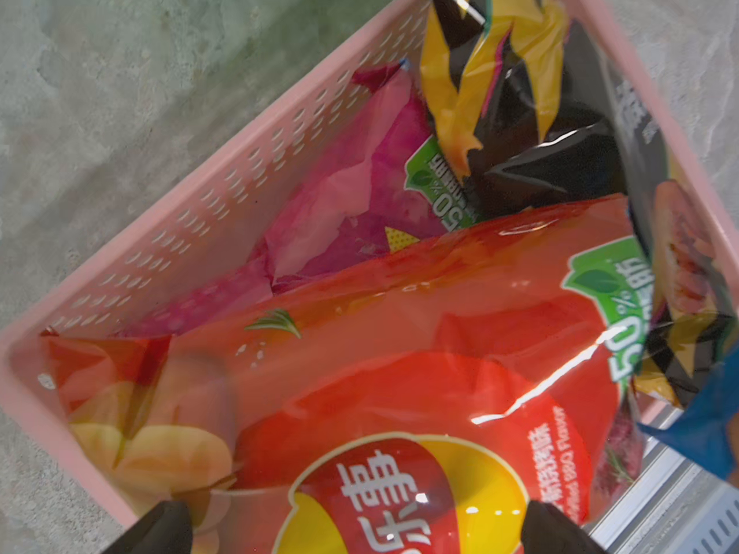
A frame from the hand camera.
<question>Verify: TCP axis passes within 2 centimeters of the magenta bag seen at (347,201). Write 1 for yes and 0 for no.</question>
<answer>0</answer>
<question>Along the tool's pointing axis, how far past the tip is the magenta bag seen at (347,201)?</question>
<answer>about 0.113 meters</answer>
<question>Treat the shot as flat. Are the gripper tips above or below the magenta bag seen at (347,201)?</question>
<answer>below</answer>
